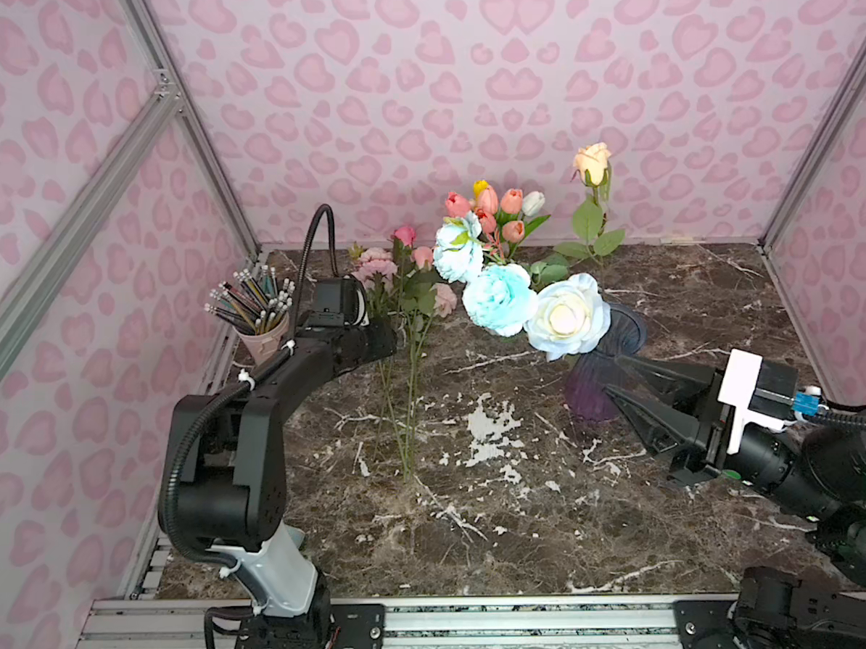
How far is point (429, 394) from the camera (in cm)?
99.4
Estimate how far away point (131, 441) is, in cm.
87.7
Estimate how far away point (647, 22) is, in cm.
90.7
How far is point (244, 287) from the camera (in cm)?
96.9
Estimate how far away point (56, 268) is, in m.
0.674
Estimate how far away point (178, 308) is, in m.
1.011
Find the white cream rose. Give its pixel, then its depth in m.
(567, 318), 0.553 m
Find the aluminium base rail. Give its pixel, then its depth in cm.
(371, 646), 74.3 cm
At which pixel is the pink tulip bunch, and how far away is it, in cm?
(507, 221), 83.4 cm
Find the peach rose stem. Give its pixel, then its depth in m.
(592, 162), 0.739 m
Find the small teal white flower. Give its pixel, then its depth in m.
(458, 249), 0.523 m
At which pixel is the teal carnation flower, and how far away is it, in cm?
(500, 296), 55.4 cm
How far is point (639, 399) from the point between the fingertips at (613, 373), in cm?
3.4
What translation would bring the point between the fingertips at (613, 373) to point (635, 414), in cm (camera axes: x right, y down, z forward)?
1.9, 3.6, -0.2
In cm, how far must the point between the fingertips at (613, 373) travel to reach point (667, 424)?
6.2
